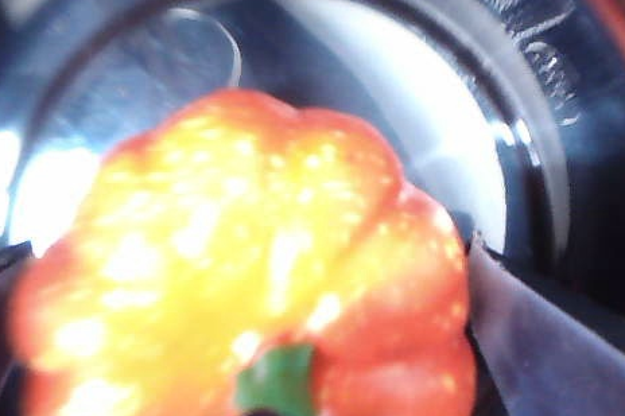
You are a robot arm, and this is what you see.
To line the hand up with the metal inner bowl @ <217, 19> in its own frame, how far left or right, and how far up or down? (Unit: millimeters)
9 mm left / 45 mm up
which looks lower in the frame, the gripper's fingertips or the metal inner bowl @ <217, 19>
the gripper's fingertips
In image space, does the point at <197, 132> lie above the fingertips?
yes
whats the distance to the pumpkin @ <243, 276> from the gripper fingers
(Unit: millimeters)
46 mm
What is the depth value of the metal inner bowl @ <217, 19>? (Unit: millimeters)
156 mm
